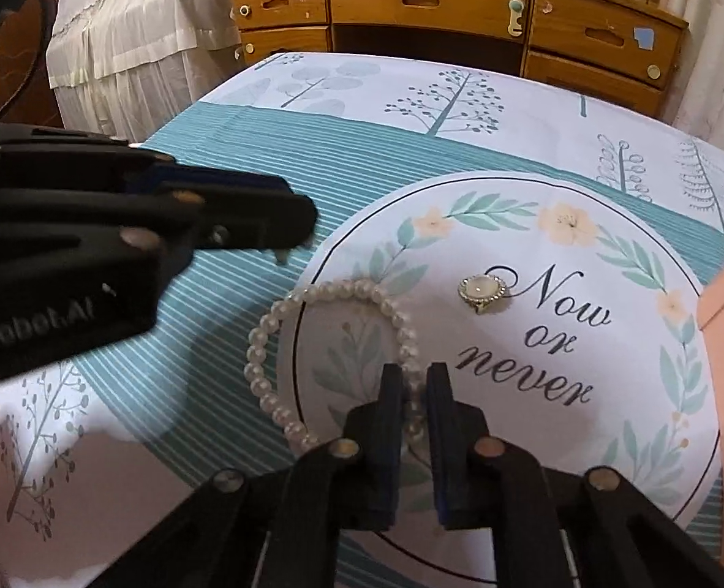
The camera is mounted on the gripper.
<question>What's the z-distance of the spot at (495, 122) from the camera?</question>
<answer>0.227 m</answer>
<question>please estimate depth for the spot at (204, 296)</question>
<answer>0.166 m</answer>
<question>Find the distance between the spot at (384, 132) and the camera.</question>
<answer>0.229 m</answer>
